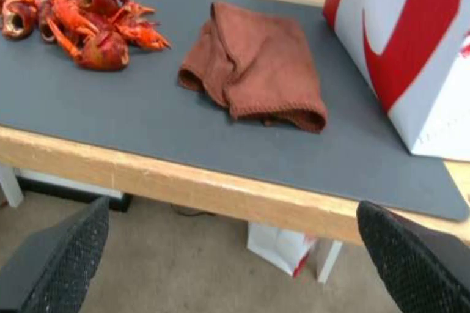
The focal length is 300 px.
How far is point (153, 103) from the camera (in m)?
0.272
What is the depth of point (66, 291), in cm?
8.7
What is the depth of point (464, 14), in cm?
20.7
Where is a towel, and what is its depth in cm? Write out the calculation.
Location: (255, 63)
Edges: (189, 51), (319, 82)
Size in pixels = √((319 - 189)² + (82 - 51)²) = 134 px
Real size ≈ 13.1 cm
Depth = focal length × real size / size in pixels = 300 × 13.1 / 134 = 29.3 cm
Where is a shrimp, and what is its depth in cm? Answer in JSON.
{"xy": [77, 21], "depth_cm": 30.1}
